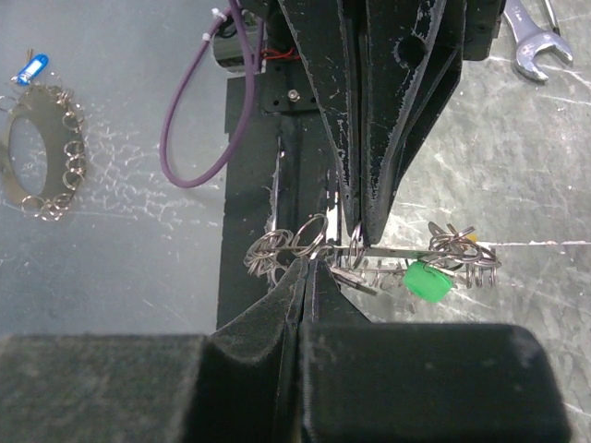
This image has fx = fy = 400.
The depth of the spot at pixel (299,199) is 39.9 cm.
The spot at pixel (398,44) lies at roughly 10.5 cm from the camera.
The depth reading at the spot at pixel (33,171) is 50.1 cm.
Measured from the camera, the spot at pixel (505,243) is 34.0 cm away.
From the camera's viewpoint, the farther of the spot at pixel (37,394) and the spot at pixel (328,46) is the spot at pixel (328,46).
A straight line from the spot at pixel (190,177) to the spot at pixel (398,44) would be 36.0 cm long.
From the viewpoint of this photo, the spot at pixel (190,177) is 43.7 cm away.
